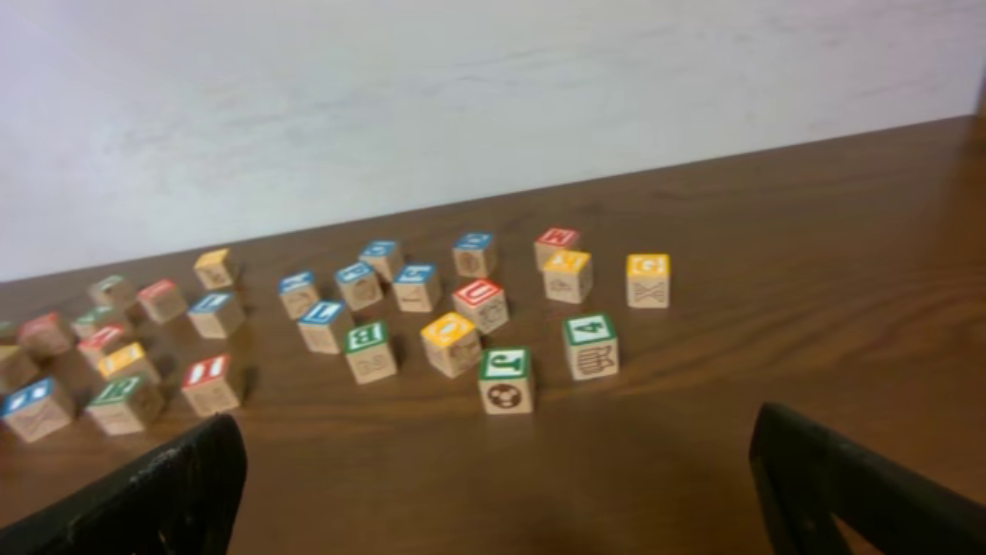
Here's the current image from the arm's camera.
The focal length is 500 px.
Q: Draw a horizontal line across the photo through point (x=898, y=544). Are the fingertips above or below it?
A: above
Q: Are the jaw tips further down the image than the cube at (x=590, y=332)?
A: yes
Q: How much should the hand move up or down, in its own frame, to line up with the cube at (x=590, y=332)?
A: down by 3.9 inches
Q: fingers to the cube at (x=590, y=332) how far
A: 9.5 inches
